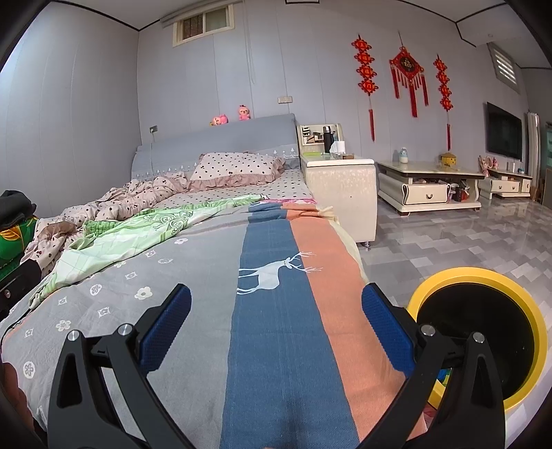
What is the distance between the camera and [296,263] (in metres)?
0.418

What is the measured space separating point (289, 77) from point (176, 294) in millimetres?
2539

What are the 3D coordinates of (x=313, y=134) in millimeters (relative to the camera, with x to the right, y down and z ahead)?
(368, -917, 2021)

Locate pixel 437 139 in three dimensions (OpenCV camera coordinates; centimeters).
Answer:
(213.4, -113.3, 205.9)

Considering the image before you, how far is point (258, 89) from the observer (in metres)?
2.049

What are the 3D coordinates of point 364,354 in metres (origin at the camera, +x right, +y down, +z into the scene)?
(0.106, 0.158, 0.208)

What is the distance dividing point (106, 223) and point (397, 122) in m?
2.976

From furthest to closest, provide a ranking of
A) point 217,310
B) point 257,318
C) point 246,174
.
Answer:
point 246,174
point 217,310
point 257,318

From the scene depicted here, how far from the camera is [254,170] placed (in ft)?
5.383

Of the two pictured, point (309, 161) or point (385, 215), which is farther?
point (385, 215)

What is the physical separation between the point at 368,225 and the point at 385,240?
0.870 feet

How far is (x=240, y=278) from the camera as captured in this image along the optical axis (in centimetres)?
40.4

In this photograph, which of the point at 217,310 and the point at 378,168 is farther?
the point at 378,168

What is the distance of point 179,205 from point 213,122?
1.373m

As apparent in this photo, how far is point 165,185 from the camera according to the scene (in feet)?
5.318

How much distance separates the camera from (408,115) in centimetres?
200.2

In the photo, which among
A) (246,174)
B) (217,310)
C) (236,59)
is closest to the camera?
(217,310)

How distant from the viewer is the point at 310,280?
0.360 meters

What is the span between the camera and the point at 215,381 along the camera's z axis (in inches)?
7.76

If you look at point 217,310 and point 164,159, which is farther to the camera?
point 164,159

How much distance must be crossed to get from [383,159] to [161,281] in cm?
256.8

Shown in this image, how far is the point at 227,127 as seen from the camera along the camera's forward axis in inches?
81.61

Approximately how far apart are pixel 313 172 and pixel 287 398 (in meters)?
1.229
